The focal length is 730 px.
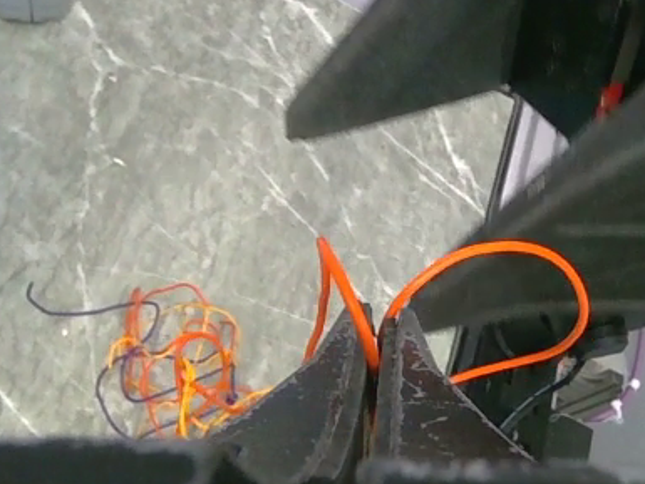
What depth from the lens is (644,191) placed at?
0.148 m

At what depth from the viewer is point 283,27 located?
0.640 meters

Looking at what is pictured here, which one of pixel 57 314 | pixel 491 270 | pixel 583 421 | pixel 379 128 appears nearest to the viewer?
pixel 491 270

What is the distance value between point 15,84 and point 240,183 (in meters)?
0.167

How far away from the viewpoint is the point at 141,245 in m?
0.510

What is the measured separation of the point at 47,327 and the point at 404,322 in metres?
0.387

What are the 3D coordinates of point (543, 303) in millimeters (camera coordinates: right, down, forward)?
(51, 14, 161)

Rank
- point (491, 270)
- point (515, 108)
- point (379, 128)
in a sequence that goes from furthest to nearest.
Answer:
point (515, 108) → point (379, 128) → point (491, 270)

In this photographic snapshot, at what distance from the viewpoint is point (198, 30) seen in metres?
0.606

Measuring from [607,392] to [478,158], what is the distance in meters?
0.234

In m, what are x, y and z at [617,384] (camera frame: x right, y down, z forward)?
(0.244, 0.118, 0.573)

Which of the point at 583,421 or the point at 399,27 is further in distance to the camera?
the point at 583,421

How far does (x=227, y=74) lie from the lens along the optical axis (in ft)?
1.956

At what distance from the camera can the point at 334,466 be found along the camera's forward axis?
0.235ft

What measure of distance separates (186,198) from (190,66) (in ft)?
0.394

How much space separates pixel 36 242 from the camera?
1.602 ft

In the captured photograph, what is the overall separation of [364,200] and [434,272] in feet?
1.444

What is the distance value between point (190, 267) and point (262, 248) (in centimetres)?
5.4

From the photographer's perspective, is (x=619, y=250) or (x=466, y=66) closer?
(x=619, y=250)

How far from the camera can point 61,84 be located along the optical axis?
1.786 ft

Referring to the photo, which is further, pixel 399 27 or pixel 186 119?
pixel 186 119

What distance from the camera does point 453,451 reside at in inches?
3.03

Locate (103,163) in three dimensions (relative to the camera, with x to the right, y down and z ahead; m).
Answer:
(-0.151, -0.055, 0.528)
